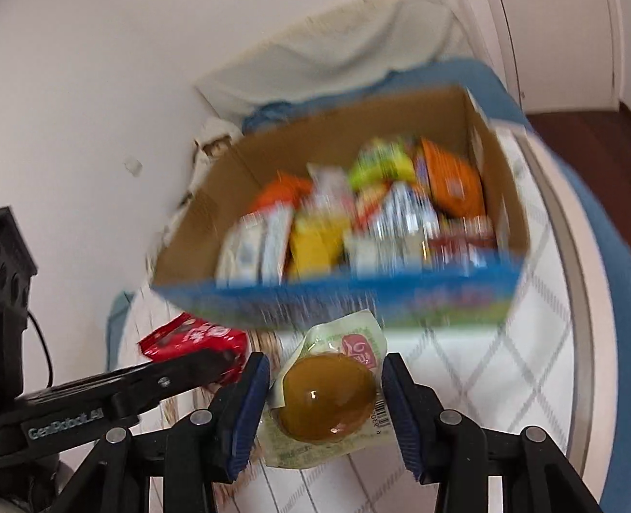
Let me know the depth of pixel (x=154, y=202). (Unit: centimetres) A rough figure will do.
Looks like 120 centimeters.
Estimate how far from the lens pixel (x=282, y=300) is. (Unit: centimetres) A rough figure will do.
Around 24 centimeters.
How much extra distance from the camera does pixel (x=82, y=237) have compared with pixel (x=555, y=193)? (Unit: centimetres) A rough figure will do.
It's 64 centimeters deeper.
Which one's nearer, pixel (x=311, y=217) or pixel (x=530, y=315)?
Pixel (x=530, y=315), by the look of it.
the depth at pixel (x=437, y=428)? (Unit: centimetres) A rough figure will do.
I'd say 7 centimeters.
